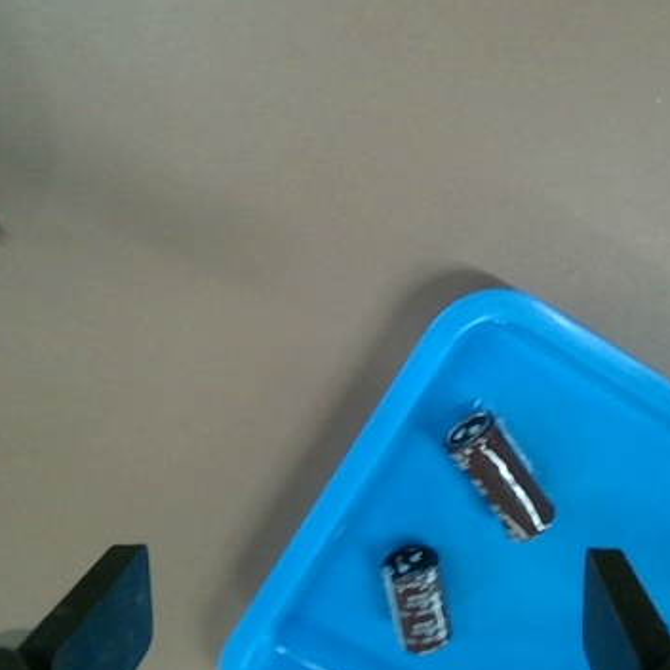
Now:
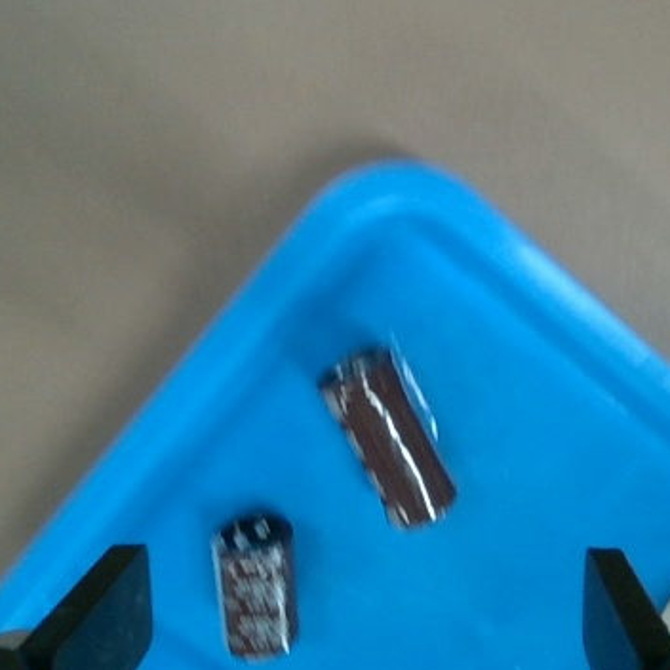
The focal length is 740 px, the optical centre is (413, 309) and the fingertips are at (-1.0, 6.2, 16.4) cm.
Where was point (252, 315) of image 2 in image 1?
[398, 409]
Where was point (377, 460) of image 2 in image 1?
[494, 495]
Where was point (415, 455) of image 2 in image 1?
[523, 488]
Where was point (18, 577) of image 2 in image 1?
[251, 622]
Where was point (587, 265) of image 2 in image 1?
[621, 329]
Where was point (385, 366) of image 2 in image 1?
[491, 428]
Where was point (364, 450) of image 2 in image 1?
[485, 489]
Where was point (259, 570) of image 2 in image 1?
[419, 586]
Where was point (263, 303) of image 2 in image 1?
[404, 400]
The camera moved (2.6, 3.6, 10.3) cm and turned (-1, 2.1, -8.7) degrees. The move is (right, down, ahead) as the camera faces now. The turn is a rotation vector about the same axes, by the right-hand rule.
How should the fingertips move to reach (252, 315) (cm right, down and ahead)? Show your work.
Match in image 1: (398, 409)
Lens distortion: small
With the camera's turn undone = (398, 409) rotated by (1, -2.1, 8.7) degrees = (357, 391)
Parallax in x = 357 − 252 = 105 px
Pixels from centre = 357 − 413 = -56 px
Depth = (focal length × move right − pixels from centre × move ahead) / parallax = (740 × 2.6 − (-56) × 10.3) / 105 = (1924 − (-576.8)) / 105 = 2500.8 / 105 = 23.8 cm
Right of the camera = (x − centre x) × depth / focal length = (252 − 413) × 23.8 / 740 = -5.2 cm
Down from the camera = (y − centre y) × depth / focal length = (315 − 309) × 23.8 / 740 = 0.2 cm
Offset = (right, down, depth) − fingertips = (-5.2, 0.2, 23.8) − (-1.0, 6.2, 16.4) = (-4.2, -6.0, 7.4) cm
Would closing now pinch that exact spot? no
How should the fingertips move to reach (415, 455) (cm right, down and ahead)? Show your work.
Match in image 1: (523, 488)
Lens distortion: small
With the camera's turn undone = (523, 488) rotated by (1, -2.1, 8.7) degrees = (468, 486)
Parallax in x = 468 − 415 = 53 px
Pixels from centre = 468 − 413 = 55 px
Depth = (focal length × move right − pixels from centre × move ahead) / parallax = (740 × 2.6 − 55 × 10.3) / 53 = (1924 − 566.5) / 53 = 1357.5 / 53 = 25.6 cm
Right of the camera = (x − centre x) × depth / focal length = (415 − 413) × 25.6 / 740 = 0.1 cm
Down from the camera = (y − centre y) × depth / focal length = (455 − 309) × 25.6 / 740 = 5.1 cm
Offset = (right, down, depth) − fingertips = (0.1, 5.1, 25.6) − (-1.0, 6.2, 16.4) = (1.1, -1.1, 9.2) cm
Would closing now pinch that exact spot? no
